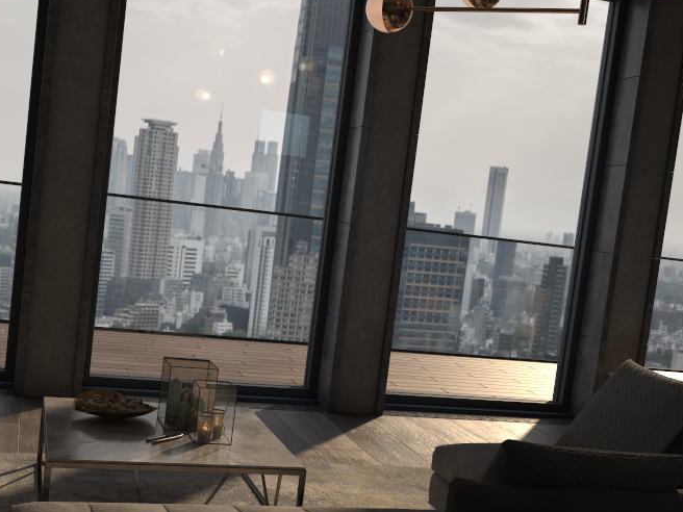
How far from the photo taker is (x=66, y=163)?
519 centimetres

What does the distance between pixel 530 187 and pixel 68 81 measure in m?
3.18

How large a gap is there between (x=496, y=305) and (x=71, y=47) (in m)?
3.28

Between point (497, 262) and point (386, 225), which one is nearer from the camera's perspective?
point (386, 225)

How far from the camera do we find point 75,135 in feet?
17.0

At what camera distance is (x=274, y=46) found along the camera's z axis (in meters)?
5.79

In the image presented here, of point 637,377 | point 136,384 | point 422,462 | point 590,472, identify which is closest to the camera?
point 590,472

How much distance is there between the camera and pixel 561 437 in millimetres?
3913

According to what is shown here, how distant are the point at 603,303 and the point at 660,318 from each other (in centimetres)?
75

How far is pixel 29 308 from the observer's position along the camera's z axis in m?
5.15

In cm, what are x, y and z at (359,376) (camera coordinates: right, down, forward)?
(12, 77, 588)

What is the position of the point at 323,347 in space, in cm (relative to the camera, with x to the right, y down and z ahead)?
(-12, 60, 599)

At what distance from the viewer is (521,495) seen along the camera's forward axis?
6.95 ft

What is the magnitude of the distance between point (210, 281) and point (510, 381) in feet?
7.47

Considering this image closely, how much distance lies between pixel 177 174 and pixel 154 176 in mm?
142

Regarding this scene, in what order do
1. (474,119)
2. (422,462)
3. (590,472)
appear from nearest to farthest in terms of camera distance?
1. (590,472)
2. (422,462)
3. (474,119)

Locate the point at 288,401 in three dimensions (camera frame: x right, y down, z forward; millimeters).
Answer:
(-340, 938, 5896)

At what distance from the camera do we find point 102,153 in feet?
17.1

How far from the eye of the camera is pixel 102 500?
3.59m

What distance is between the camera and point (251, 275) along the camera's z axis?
587cm

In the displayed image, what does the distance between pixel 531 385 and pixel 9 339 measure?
3.57 meters

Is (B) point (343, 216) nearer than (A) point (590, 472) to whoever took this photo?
No

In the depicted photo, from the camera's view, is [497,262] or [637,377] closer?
[637,377]
